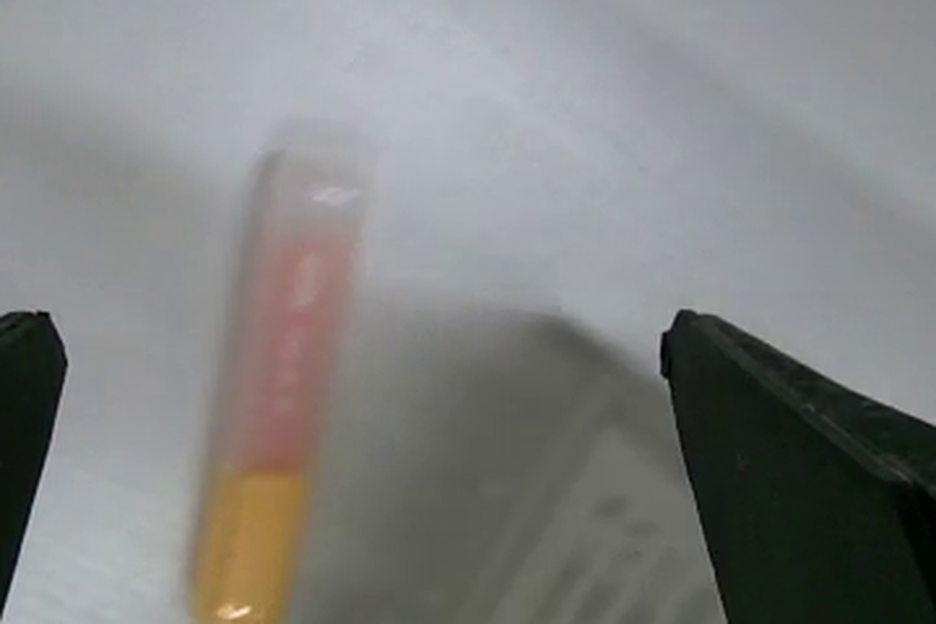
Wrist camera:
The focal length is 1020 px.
Where is the orange highlighter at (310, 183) left-right relative to the gripper fingers, and how far? (Unit: cm) Count right as positive.
-1.5

how far ahead along the gripper direction is the orange highlighter
(Unit: cm)
7.6

